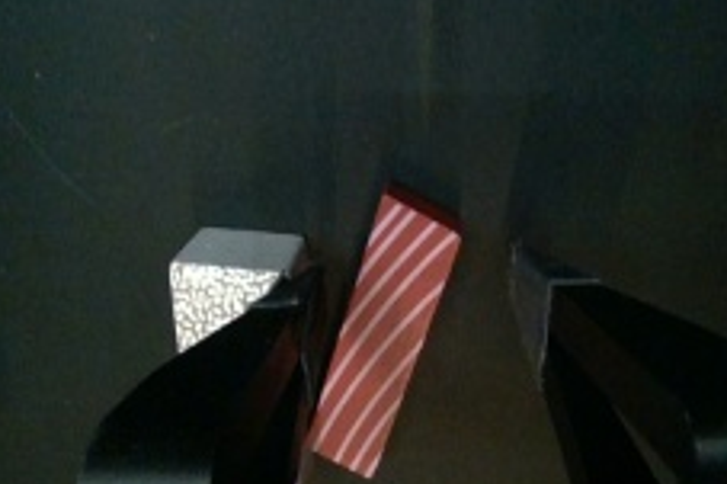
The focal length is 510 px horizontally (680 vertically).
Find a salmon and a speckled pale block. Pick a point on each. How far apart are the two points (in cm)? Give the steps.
Salmon: pixel (385, 331), depth ≈ 14.1 cm
Speckled pale block: pixel (235, 293), depth ≈ 13.5 cm
Gap in the image plane ≈ 4.1 cm
Depth gap = 14.1 - 13.5 = 0.6 cm
Straight-line distance = √(gap in the image plane² + depth gap²) = √(4.1² + 0.6²) = 4.1 cm
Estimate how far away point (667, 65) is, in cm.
13.0
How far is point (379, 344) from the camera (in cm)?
14.2
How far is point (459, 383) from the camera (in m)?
0.16
